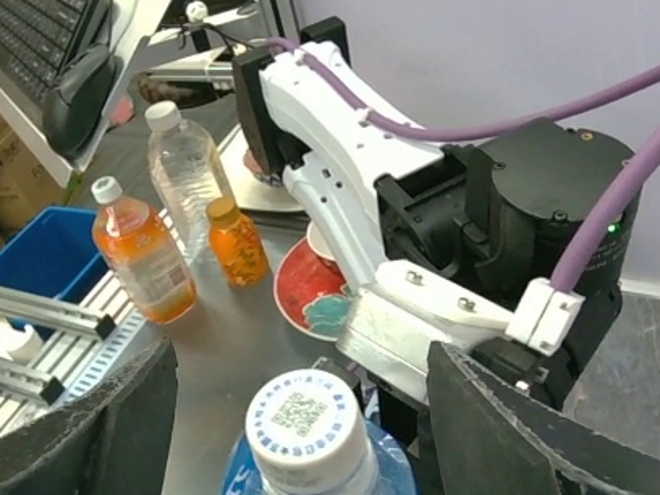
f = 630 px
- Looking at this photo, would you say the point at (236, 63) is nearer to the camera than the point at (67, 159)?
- yep
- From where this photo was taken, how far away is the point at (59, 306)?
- approx. 862 millimeters
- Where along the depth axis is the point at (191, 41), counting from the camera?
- approx. 739 millimeters
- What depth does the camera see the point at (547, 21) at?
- approx. 627 millimeters
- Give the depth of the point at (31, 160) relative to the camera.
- approx. 2433 millimeters
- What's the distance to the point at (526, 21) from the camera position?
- approx. 635 millimeters
